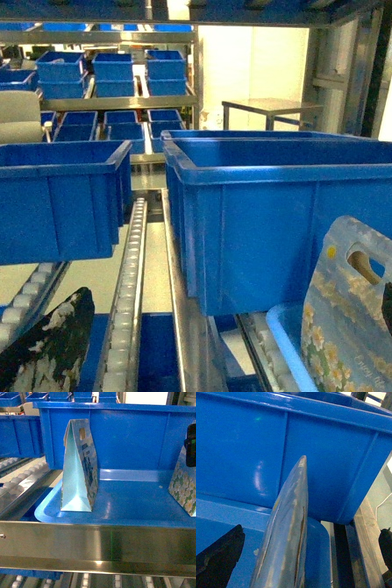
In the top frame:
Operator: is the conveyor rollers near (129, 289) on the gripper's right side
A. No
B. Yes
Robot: A.
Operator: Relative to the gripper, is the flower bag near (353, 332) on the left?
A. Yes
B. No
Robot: B.
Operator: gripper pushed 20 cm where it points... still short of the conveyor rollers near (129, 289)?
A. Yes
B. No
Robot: A.
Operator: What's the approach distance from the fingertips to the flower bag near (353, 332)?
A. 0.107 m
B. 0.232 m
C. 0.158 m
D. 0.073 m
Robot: A.
